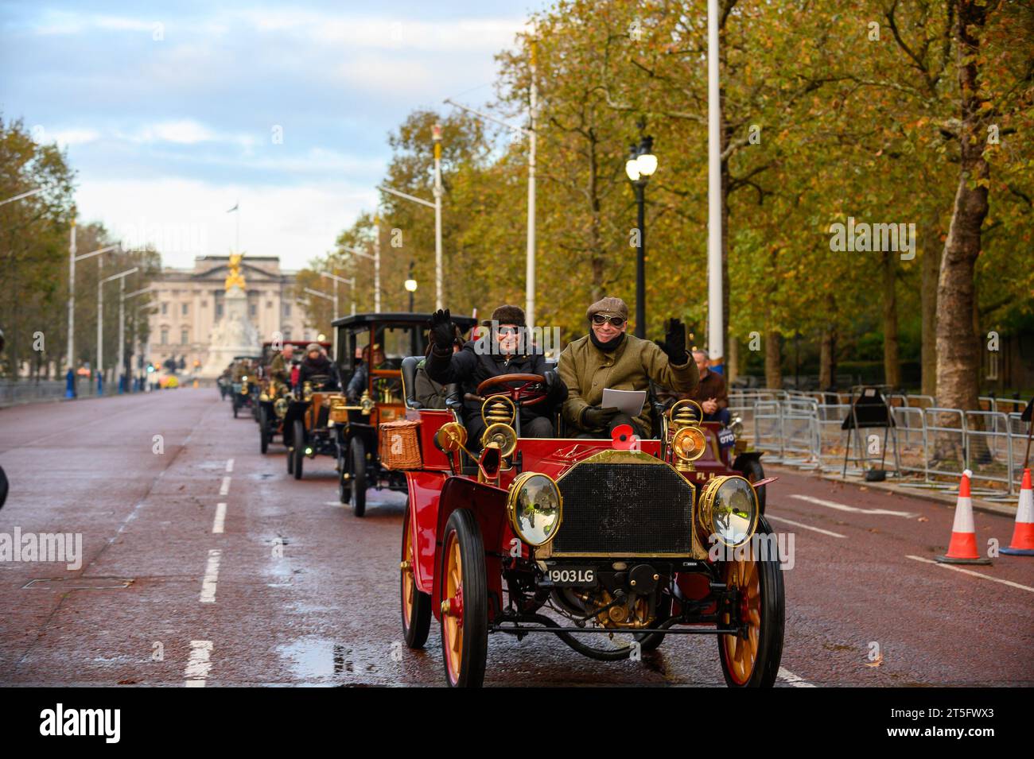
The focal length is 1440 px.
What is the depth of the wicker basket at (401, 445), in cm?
809.4
